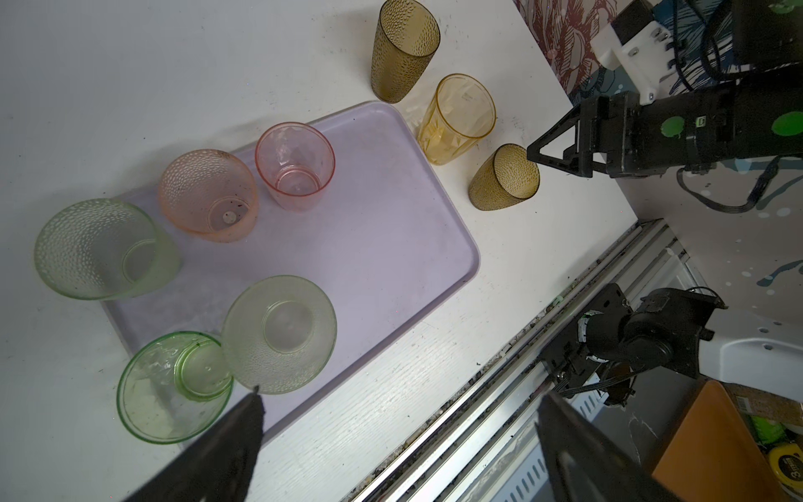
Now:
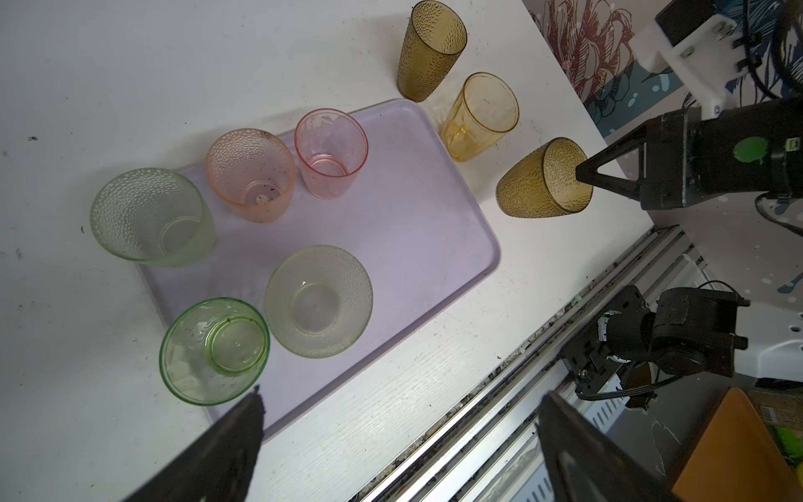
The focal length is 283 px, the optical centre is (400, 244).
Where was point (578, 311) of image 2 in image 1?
[559, 311]
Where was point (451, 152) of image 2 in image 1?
[428, 156]
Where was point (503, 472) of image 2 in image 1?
[482, 476]
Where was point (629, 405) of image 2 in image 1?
[607, 403]
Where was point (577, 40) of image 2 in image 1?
[562, 28]
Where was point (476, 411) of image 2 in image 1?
[455, 417]
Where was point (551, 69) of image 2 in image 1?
[534, 61]
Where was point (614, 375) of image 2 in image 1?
[593, 375]
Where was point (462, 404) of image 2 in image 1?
[442, 411]
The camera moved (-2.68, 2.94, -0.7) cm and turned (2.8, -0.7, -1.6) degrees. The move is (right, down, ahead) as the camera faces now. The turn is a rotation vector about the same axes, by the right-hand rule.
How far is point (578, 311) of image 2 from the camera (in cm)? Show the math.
Match in image 1: (559, 311)
Lens distortion: small
Without the rotation = (559, 311) rotated by (-2.8, 0.7, 1.6) degrees = (564, 331)
Parallax in y = 331 - 311 = 20 px
Pixels from centre = 331 - 244 = 87 px
Depth = (focal length * move down - pixels from centre * move ahead) / parallax = (283 * 2.94 - 87 * (-0.7)) / 20 = (832.02 - (-60.9)) / 20 = 892.92 / 20 = 44.6 cm
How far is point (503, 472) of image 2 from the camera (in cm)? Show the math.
Match in image 1: (482, 476)
Lens distortion: small, but non-square pixels can throw off triangulation
Estimated depth: about 34.0 cm
